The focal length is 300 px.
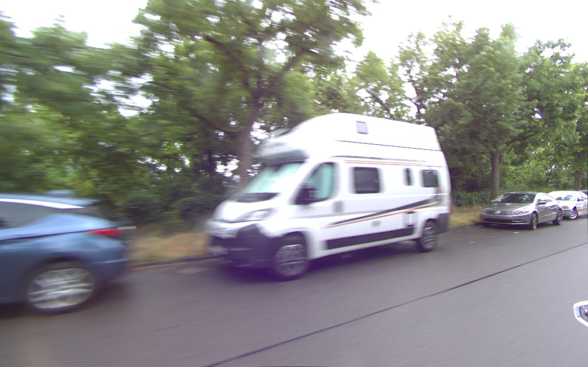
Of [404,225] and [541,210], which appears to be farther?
[541,210]

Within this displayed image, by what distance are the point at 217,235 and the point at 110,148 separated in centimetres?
904

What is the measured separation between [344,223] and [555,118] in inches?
676

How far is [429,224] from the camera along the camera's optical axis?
7.36 m

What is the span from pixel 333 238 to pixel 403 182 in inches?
95.6

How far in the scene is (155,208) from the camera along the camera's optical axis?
34.0 feet

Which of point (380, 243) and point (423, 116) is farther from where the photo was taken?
point (423, 116)

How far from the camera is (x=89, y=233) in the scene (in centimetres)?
386

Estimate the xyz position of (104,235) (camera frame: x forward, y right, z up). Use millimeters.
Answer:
(3941, -2509, -626)

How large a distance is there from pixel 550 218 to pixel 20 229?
17176mm

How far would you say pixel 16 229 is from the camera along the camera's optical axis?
3.51 metres

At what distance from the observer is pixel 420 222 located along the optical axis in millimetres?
7263

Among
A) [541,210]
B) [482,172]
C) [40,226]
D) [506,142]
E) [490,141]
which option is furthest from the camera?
[482,172]

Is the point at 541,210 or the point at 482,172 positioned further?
the point at 482,172

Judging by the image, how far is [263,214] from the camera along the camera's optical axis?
4.93m

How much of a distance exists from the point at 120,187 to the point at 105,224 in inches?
305

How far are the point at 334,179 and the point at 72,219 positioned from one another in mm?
4003

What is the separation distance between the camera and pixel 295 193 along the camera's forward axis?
5.13 metres

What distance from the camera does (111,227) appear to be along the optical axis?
4.18 m

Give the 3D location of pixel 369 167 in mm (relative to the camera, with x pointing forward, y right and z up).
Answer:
(6301, 1531, 368)

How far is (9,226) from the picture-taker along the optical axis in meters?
3.49

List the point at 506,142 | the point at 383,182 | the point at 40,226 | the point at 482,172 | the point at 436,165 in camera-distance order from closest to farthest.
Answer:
the point at 40,226, the point at 383,182, the point at 436,165, the point at 506,142, the point at 482,172

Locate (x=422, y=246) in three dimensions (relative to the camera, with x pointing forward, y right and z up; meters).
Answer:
(7.26, 3.03, -1.42)
